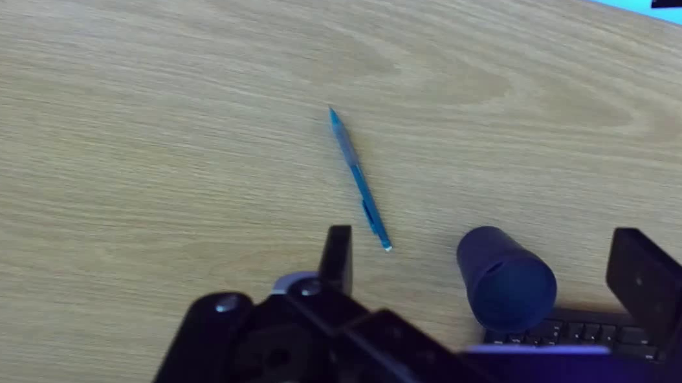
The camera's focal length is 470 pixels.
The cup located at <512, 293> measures 7.0 cm across.
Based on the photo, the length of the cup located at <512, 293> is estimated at 9.9 cm.
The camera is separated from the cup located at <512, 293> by 39.4 cm.
